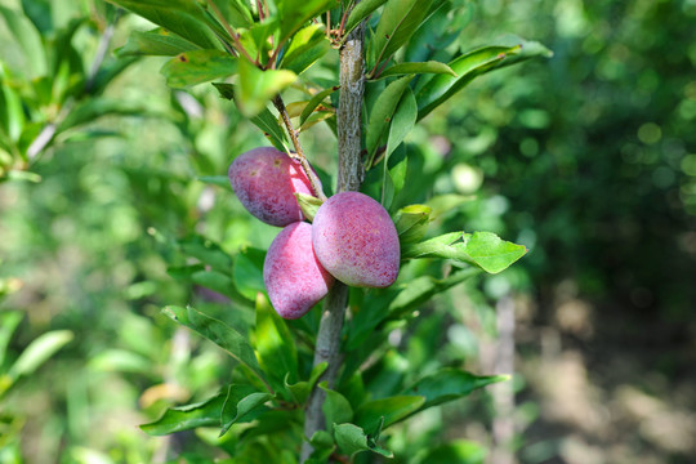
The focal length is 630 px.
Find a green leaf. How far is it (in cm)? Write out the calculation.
Pixel: (473, 71)
Endpoints: (418, 99), (538, 43)
Apparent size = √((538 - 418)² + (99 - 43)²) = 132 px
Actual size ≈ 6.2 cm
Distance = focal length × actual size / apparent size = 630 × 6.2 / 132 = 29.6 cm
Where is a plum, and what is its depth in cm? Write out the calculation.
Pixel: (294, 272)
Endpoints: (293, 223), (297, 317)
Apparent size = √((297 - 293)² + (317 - 223)²) = 94 px
Actual size ≈ 4.1 cm
Distance = focal length × actual size / apparent size = 630 × 4.1 / 94 = 27.5 cm
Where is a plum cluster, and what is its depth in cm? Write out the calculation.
Pixel: (317, 244)
Endpoints: (232, 163), (386, 286)
Apparent size = √((386 - 232)² + (286 - 163)²) = 197 px
Actual size ≈ 8.4 cm
Distance = focal length × actual size / apparent size = 630 × 8.4 / 197 = 26.9 cm
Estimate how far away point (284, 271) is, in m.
0.269
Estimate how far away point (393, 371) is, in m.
0.385
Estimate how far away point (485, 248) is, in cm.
25.9
